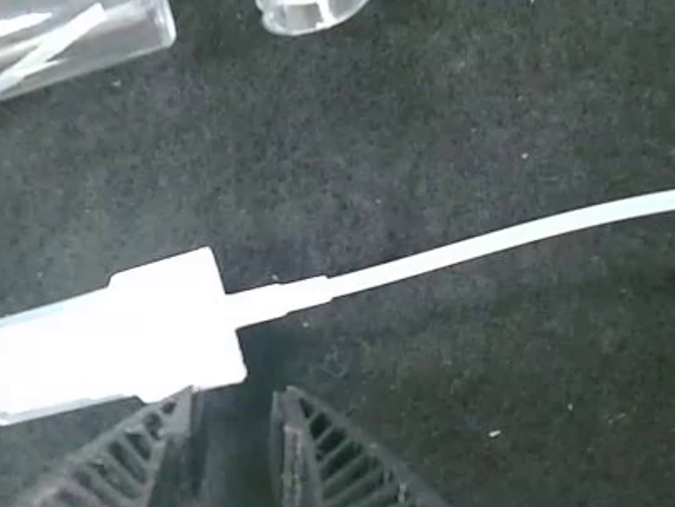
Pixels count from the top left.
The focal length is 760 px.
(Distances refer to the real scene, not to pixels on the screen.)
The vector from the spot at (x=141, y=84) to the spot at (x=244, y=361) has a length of 56 millimetres.
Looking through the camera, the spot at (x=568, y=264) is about 146 millimetres away.
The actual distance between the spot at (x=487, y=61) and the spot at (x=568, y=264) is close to 41 millimetres.
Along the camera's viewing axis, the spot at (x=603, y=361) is 145 millimetres out.
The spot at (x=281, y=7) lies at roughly 136 millimetres from the camera.
